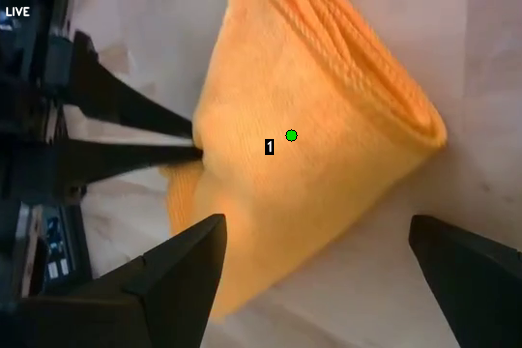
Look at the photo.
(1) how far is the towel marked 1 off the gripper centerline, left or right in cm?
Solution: left: 1.3 cm
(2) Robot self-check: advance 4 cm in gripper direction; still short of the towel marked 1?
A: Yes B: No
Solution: B
